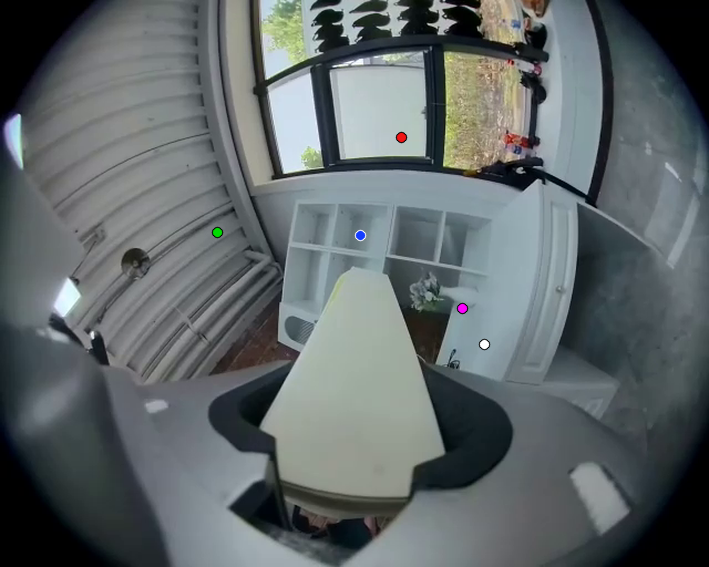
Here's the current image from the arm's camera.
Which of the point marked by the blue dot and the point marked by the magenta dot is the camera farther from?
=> the point marked by the blue dot
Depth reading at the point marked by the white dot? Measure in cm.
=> 52 cm
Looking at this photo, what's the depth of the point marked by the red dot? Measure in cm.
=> 95 cm
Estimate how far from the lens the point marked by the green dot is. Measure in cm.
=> 132 cm
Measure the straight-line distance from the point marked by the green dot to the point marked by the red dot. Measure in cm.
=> 180 cm
